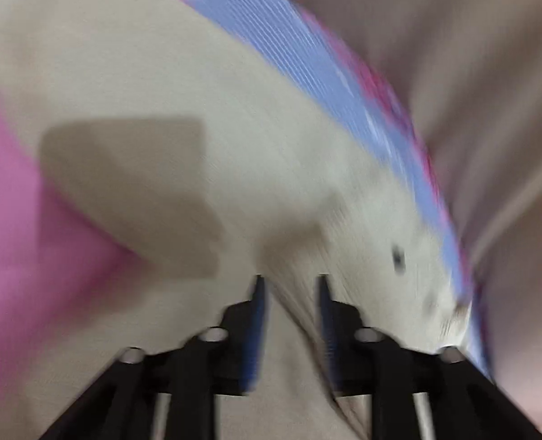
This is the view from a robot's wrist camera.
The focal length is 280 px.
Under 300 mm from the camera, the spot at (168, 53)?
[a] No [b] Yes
b
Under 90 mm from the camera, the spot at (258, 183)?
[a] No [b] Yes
a
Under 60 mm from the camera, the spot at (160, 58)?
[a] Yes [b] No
b
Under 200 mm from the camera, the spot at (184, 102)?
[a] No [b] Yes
b
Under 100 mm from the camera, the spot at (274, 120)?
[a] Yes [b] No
b
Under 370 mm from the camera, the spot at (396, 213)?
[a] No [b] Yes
b
